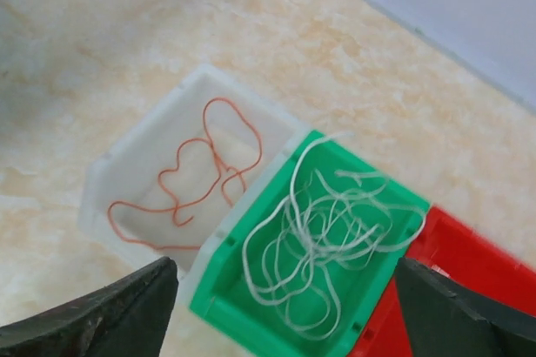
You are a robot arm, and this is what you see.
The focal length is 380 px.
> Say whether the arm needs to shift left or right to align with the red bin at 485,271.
Should be right.
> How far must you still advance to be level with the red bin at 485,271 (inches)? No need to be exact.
The red bin at 485,271: 3 in.
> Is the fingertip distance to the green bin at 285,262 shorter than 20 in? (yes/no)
Yes
